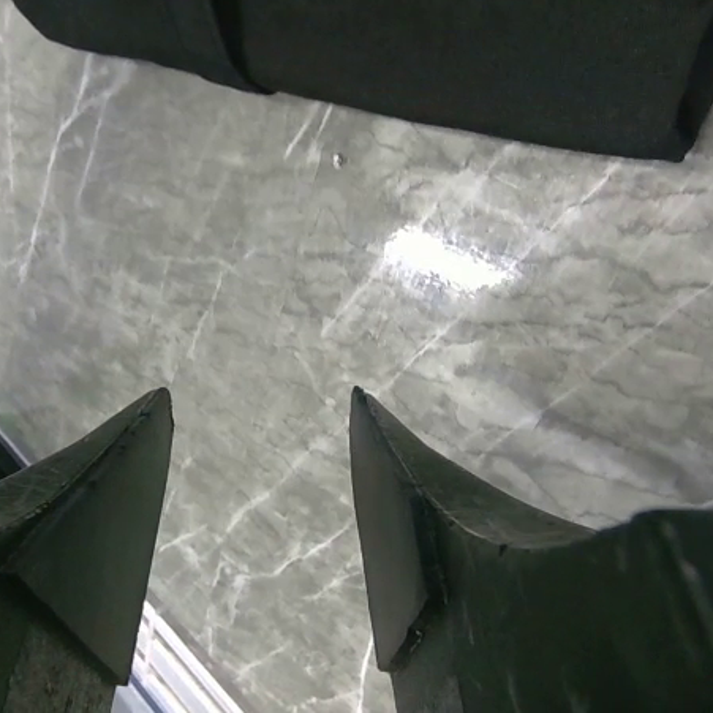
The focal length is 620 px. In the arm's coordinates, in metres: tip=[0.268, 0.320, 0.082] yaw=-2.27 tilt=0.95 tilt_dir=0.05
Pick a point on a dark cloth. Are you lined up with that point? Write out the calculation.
Dark cloth: pixel (592, 52)
Spot straight below the gripper: (412, 353)
Gap right in the image ~ 0.048 m
Gap up in the image ~ 0.081 m
Image right, in the arm's axes = (cos(yaw), sin(yaw)) = (cos(-2.27), sin(-2.27)) = (-0.644, -0.765)
Image up, in the arm's axes = (-sin(yaw), cos(yaw)) = (0.765, -0.644)
Move = gap right * image right + gap up * image up = 0.048 * (-0.644, -0.765) + 0.081 * (0.765, -0.644) = (0.031, -0.089) m
Goal = tip + move = (0.268, 0.320) + (0.031, -0.089) = (0.299, 0.231) m
Length of the move = sqrt(0.031**2 + (-0.089)**2) = 0.094 m
Lined up (within 0.02 m)? 0.094 >= 0.02, so no
